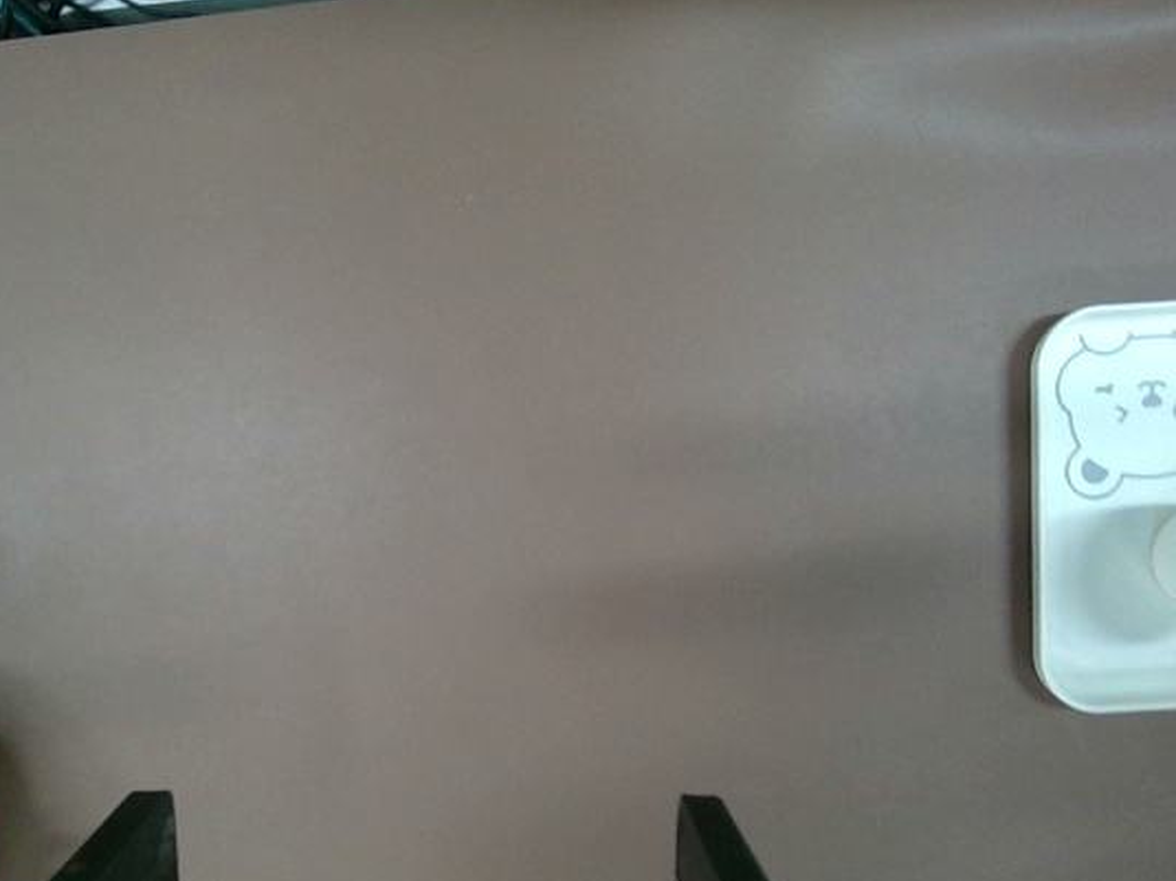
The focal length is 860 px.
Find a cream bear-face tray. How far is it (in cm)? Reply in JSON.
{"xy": [1104, 365], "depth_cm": 46.1}
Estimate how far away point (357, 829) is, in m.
0.49
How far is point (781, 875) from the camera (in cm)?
48.6
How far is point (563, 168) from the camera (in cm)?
46.2
